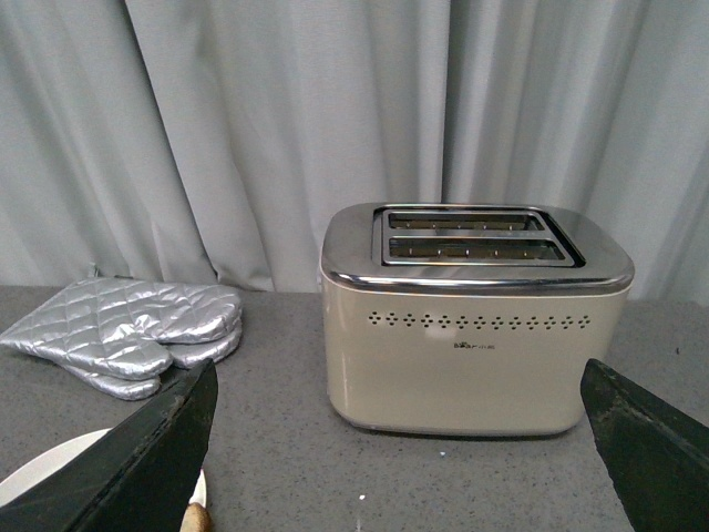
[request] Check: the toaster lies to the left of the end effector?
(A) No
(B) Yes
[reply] (A) No
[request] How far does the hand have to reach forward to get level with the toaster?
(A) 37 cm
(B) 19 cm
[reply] (B) 19 cm
